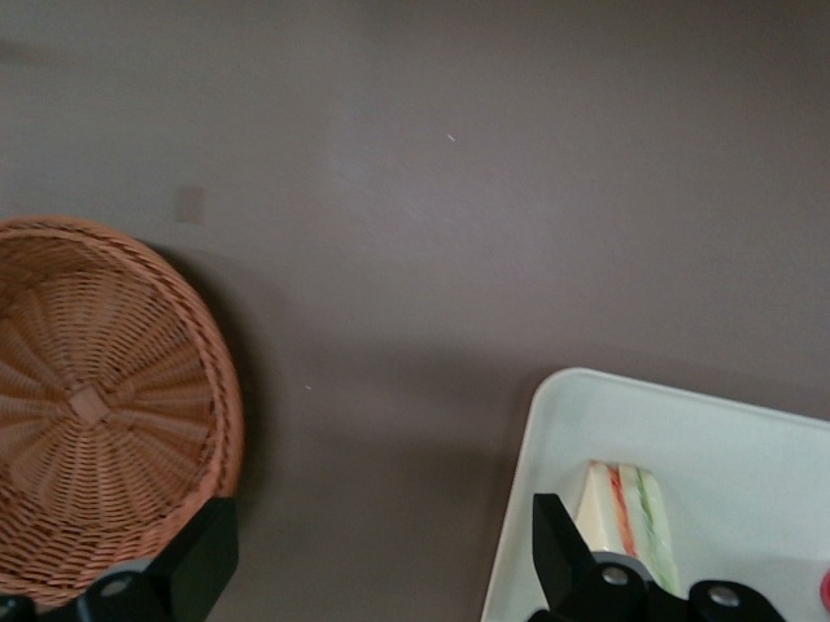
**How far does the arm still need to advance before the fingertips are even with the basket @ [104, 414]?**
9.3 inches

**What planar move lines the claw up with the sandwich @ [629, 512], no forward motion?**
6.4 inches to the right; 4.6 inches down

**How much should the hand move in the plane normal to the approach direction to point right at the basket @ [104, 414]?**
9.5 inches to the left; 2.6 inches down

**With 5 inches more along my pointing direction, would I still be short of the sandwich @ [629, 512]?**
yes

